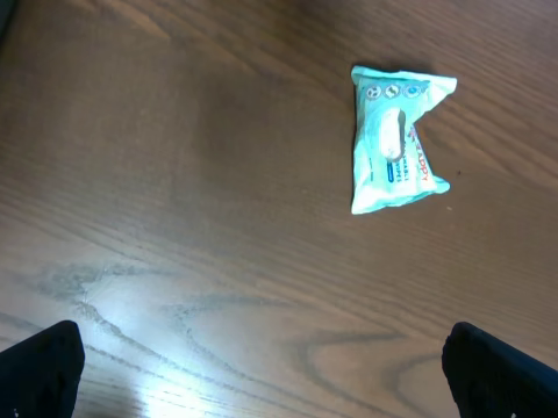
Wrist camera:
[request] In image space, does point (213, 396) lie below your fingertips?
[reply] Yes
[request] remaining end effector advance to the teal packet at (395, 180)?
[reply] 24.2 cm
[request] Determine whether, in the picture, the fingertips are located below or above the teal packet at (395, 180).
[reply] Below
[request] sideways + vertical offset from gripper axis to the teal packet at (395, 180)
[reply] Right: 11.8 cm and down: 5.2 cm
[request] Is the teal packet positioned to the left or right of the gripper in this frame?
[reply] Right
